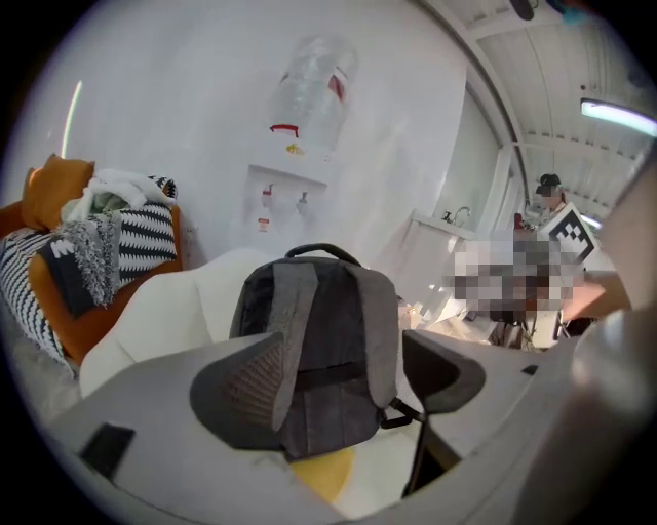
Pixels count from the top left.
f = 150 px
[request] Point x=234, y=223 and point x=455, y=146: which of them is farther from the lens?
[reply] Point x=455, y=146.
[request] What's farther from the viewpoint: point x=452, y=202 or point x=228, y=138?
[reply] Point x=452, y=202.
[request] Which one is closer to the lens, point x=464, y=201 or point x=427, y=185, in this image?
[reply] Point x=427, y=185.
